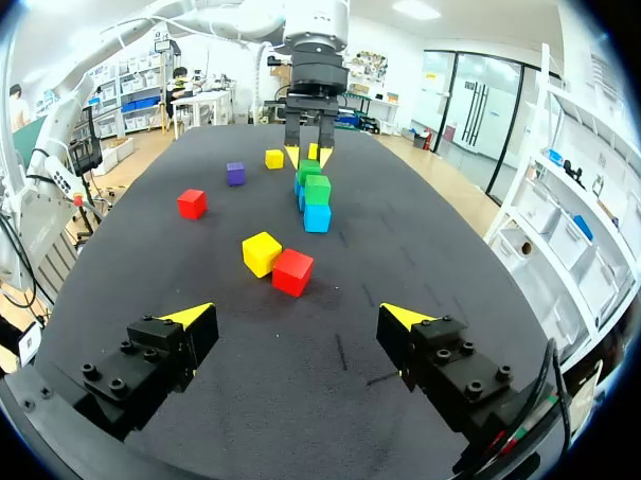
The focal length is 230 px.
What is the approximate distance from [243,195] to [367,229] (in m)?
0.20

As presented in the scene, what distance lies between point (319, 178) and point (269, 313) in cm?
18.0

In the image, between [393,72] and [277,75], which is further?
[393,72]

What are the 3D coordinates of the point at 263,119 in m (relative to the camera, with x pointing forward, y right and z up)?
(3.454, -0.988, 2.133)

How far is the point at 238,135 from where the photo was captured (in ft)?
1.93

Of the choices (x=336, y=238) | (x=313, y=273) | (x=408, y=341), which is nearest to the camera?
(x=408, y=341)

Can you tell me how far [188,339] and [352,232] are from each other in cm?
26.2

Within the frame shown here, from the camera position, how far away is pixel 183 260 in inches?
8.68

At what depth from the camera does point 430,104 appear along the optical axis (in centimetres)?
377.1

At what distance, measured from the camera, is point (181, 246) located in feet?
0.77

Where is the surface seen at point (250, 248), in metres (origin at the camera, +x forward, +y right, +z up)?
(0.212, -0.068, -0.009)

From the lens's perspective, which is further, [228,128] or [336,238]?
[228,128]

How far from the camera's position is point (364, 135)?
777 millimetres

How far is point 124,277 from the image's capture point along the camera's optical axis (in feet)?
0.59

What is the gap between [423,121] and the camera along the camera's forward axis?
13.506ft

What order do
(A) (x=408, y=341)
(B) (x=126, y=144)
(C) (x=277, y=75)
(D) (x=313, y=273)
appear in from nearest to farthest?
(A) (x=408, y=341) < (D) (x=313, y=273) < (B) (x=126, y=144) < (C) (x=277, y=75)

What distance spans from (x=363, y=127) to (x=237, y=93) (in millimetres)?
2529

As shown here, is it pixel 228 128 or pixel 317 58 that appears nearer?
pixel 317 58

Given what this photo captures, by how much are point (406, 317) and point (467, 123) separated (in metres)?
4.56

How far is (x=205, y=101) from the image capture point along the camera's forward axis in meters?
1.65

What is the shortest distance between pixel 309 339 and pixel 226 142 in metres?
0.55

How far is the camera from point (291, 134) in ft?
0.97

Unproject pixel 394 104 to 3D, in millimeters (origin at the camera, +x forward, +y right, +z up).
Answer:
(3991, 1649, 2879)
